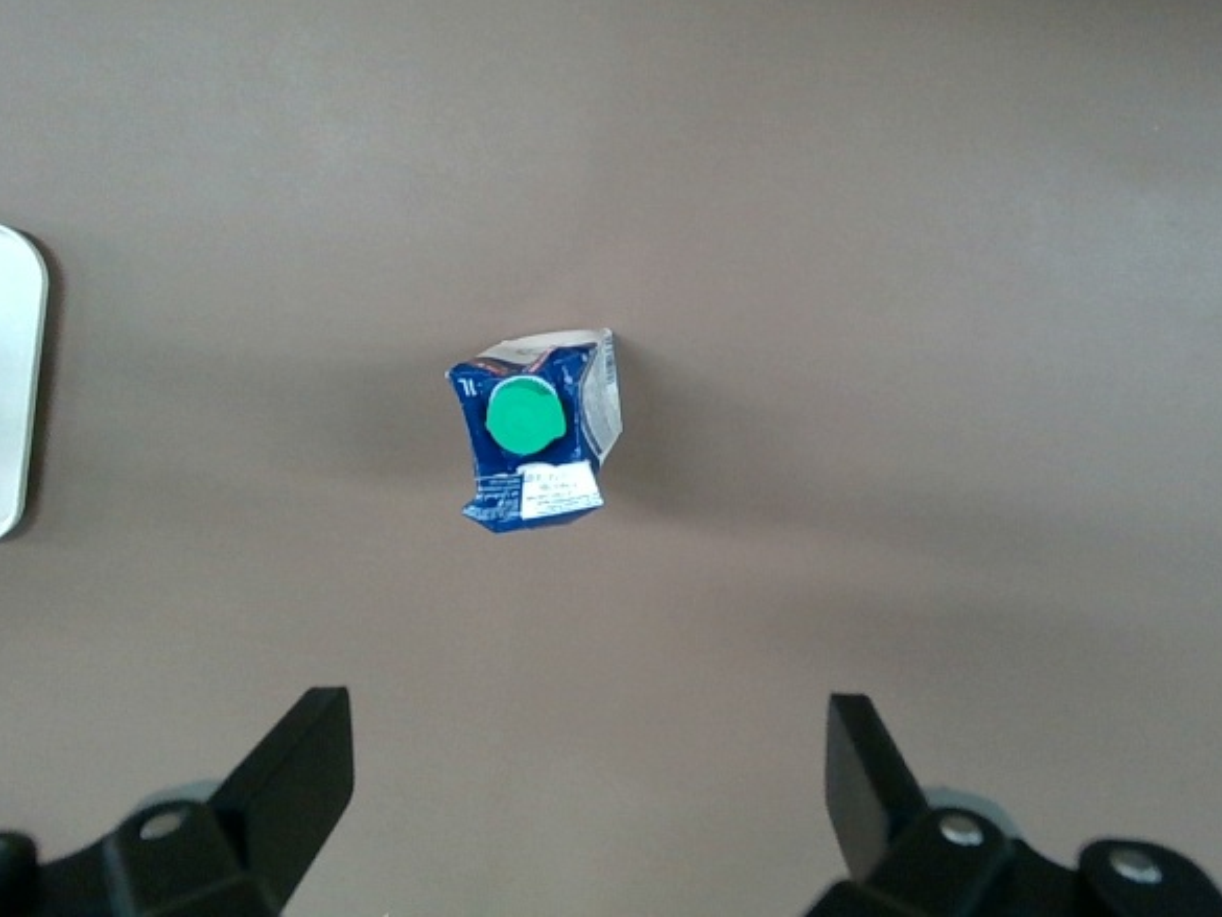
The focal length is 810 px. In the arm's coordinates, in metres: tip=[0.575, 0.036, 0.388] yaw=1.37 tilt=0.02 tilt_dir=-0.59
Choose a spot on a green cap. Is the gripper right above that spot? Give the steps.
Green cap: pixel (527, 416)
Spot straight below the gripper: (634, 428)
Offset right in the image: about -0.042 m
Offset up in the image: about 0.035 m
Image right, in the arm's axes = (cos(yaw), sin(yaw)) = (cos(1.37), sin(1.37)) = (0.199, 0.980)
Image up, in the arm's axes = (-sin(yaw), cos(yaw)) = (-0.980, 0.199)
Move = offset right * image right + offset up * image up = -0.042 * (0.199, 0.980) + 0.035 * (-0.980, 0.199) = (-0.043, -0.034) m
New position = tip + move = (0.575, 0.036) + (-0.043, -0.034) = (0.532, 0.002) m
Distance to move = sqrt((-0.043)^2 + (-0.034)^2) = 0.055 m
Lined up (within 0.02 m)? 0.055 >= 0.02, so no
